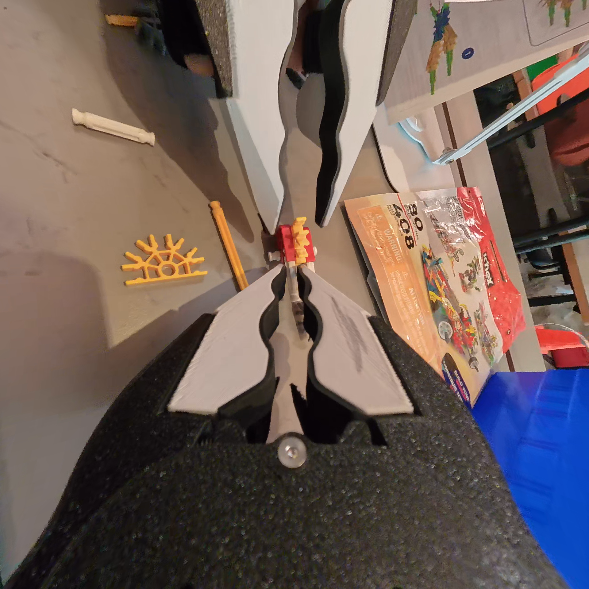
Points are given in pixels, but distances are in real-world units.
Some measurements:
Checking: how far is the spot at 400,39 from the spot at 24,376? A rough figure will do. Approximately 21 cm.
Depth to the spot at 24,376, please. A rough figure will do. 10 cm from the camera.
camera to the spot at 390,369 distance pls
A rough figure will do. The camera is 7 cm from the spot at 390,369.
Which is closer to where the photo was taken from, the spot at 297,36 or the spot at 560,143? The spot at 297,36 is in front.
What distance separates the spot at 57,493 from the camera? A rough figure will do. About 10 cm.
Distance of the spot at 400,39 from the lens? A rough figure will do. Around 11 cm.
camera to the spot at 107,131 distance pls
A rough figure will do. Approximately 12 cm.
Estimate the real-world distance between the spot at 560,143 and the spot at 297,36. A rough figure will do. Around 162 cm.
